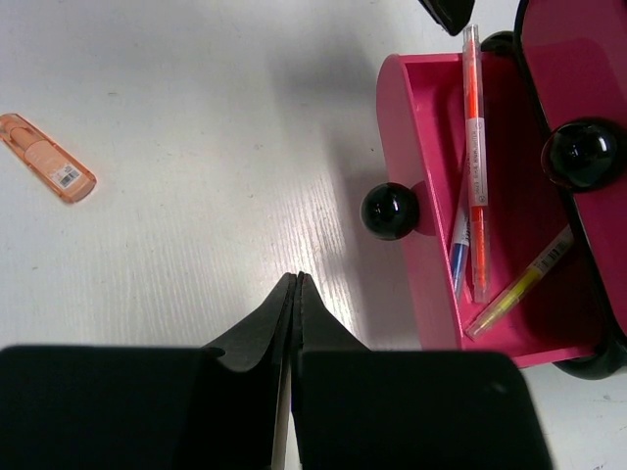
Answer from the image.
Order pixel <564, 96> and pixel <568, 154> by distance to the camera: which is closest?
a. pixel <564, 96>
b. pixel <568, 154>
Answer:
b
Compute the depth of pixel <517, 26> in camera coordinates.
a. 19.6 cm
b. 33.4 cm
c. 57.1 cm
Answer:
a
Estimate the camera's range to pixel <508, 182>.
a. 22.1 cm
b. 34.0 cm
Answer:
a
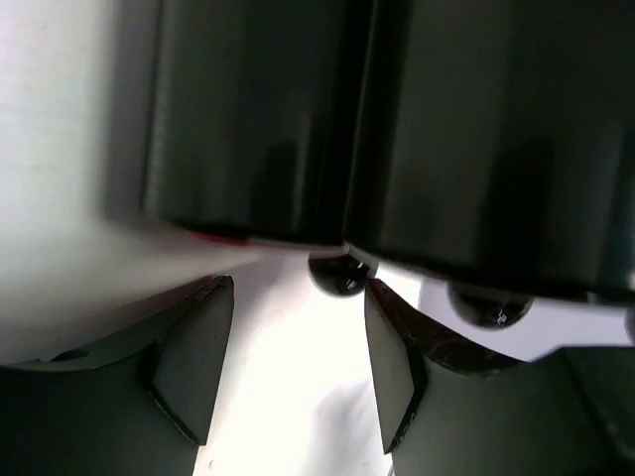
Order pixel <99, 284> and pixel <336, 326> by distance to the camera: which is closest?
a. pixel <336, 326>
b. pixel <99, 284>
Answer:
b
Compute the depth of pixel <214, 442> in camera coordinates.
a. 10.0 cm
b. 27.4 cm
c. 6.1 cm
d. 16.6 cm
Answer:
d
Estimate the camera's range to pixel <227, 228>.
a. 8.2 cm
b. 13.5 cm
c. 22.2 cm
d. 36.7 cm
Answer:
a
